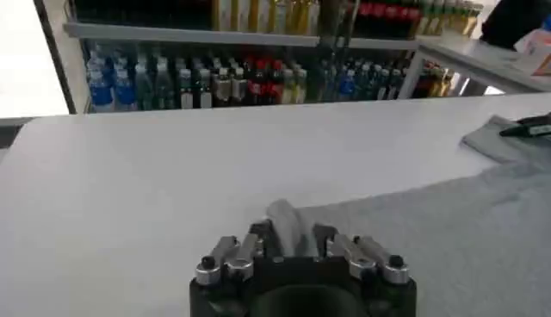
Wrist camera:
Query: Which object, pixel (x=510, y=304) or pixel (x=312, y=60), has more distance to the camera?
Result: Pixel (x=312, y=60).
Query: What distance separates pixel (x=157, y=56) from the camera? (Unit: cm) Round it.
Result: 107 cm.
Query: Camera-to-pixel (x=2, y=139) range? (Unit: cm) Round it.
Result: 137 cm.
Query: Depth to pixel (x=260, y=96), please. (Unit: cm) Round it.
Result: 122 cm.
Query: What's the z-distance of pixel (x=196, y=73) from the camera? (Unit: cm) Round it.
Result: 109 cm.
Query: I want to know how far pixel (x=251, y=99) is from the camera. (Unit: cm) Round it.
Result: 123 cm.
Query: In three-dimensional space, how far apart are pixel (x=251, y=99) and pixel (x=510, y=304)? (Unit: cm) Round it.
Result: 113 cm.
